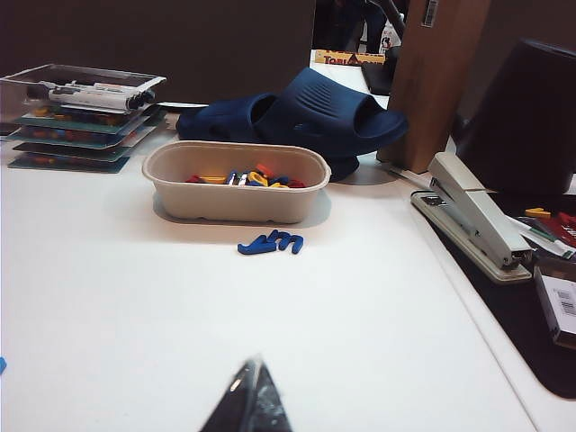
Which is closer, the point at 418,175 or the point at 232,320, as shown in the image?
the point at 232,320

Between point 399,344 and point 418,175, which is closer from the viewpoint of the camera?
point 399,344

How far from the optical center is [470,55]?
1.635 feet

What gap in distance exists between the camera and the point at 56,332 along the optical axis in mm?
281

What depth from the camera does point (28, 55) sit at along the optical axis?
623 millimetres

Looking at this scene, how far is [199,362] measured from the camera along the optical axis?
269 mm

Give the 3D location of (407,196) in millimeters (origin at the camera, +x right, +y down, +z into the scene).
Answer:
(139, -22, 500)

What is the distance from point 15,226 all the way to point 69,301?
130 mm

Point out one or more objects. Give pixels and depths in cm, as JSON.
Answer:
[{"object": "loose dark-blue letter", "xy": [271, 241], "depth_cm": 38.7}]

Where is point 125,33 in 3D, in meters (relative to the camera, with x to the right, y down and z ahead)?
(-0.251, -0.270, 0.615)

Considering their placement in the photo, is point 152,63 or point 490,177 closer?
point 490,177

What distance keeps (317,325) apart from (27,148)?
41.9 centimetres

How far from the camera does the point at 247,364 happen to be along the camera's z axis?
0.889 ft

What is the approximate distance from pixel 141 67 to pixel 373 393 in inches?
23.12

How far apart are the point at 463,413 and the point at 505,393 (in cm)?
3.6

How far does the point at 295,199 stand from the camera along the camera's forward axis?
1.295 ft

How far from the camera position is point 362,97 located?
50.5 cm

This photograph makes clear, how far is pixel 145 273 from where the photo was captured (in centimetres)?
34.2
